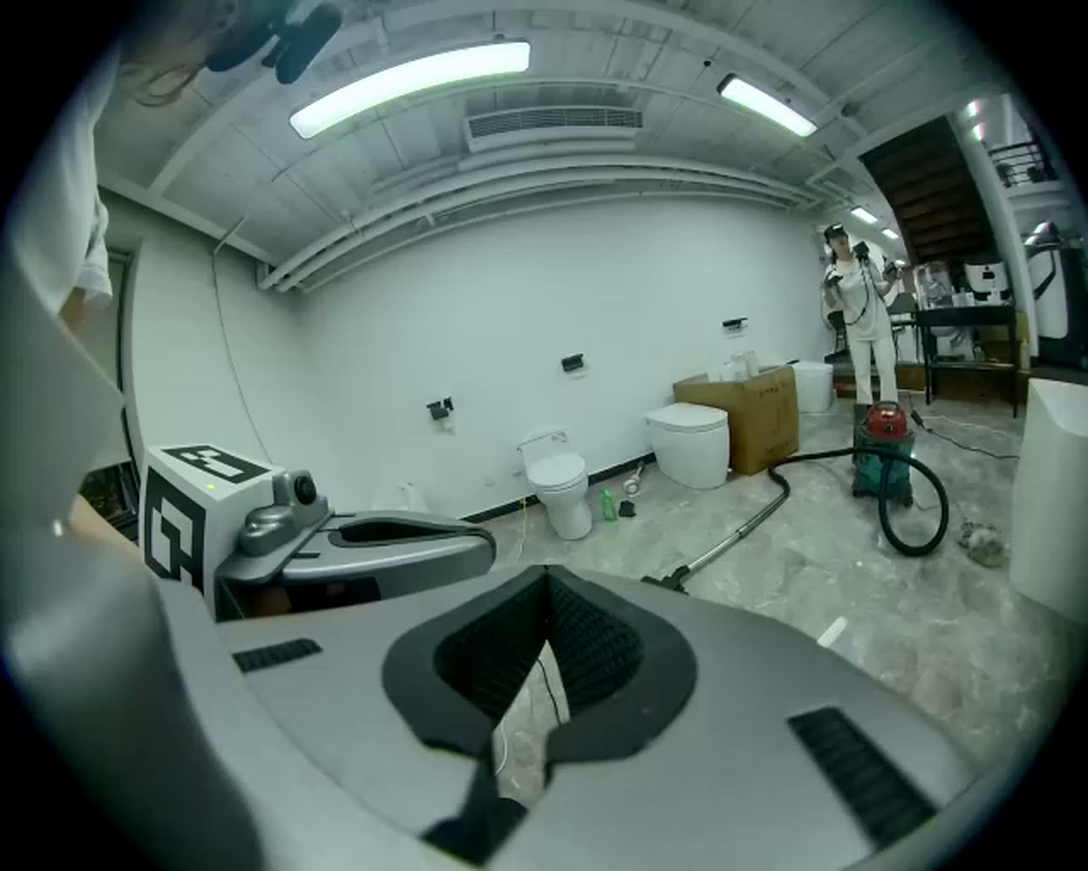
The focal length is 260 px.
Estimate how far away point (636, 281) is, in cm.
203.9
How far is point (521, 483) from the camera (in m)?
2.203
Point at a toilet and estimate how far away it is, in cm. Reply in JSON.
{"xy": [556, 477], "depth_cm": 144.8}
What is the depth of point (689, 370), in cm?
222.9
